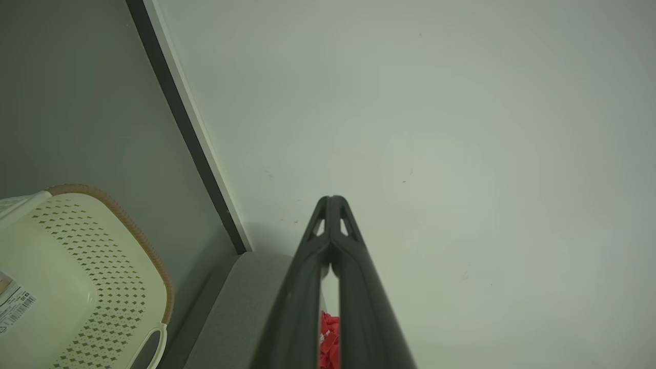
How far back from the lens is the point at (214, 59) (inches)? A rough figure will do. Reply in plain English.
The range from the camera to the point at (214, 59) is 21 inches.
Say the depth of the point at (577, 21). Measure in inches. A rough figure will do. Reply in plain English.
The distance from the camera to the point at (577, 21) is 17 inches.
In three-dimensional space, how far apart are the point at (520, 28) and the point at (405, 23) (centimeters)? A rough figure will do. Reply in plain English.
Between the point at (520, 28) and the point at (405, 23), the distance is 23 centimeters.
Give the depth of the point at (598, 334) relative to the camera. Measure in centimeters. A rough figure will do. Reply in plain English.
The range from the camera to the point at (598, 334) is 80 centimeters.
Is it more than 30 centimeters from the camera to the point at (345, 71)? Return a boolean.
True
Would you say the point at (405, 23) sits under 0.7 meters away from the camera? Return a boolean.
True
